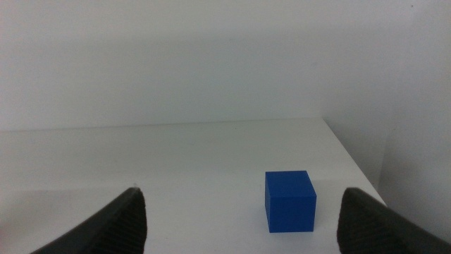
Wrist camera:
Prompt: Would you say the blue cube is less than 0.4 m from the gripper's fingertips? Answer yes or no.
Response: yes

